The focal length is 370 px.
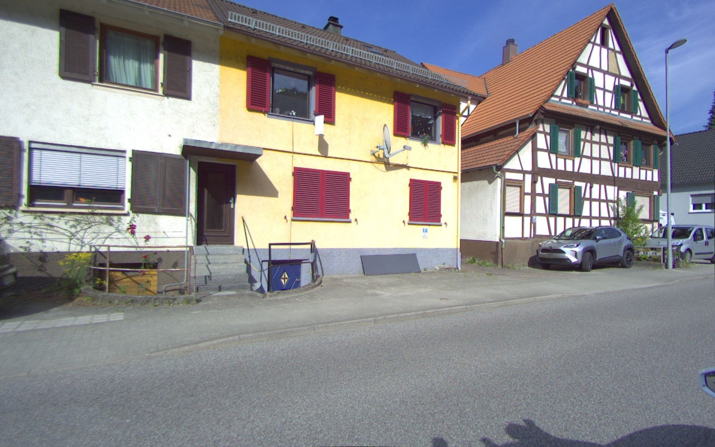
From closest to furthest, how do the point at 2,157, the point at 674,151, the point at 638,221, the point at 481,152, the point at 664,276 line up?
the point at 2,157 < the point at 664,276 < the point at 481,152 < the point at 638,221 < the point at 674,151

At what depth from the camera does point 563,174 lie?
15844 millimetres

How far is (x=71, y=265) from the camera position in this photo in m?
7.08

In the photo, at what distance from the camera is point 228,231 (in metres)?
9.03

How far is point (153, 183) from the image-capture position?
26.1 feet

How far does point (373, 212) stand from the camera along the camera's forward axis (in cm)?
1071

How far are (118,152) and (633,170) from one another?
69.3 ft

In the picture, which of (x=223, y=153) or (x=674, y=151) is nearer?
(x=223, y=153)

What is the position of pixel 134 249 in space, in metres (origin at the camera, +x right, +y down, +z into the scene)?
(-3.94, 0.40, 6.41)

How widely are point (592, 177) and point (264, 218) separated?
49.4 feet

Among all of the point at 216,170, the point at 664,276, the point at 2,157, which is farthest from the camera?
the point at 664,276

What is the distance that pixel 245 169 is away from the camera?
9.00 m

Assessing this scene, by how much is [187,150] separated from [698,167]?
109 ft

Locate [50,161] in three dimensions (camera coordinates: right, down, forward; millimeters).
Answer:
(-6180, -1251, 7319)

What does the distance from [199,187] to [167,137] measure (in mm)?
1256

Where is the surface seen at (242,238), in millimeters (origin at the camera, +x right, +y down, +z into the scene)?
(-2869, 299, 8971)

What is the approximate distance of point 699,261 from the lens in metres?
15.7

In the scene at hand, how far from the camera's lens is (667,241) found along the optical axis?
1572cm

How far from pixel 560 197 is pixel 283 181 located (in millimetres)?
12452

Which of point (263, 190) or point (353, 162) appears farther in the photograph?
point (353, 162)

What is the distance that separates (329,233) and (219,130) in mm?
3705

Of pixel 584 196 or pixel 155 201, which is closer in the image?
pixel 155 201

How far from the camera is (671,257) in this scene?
14826mm
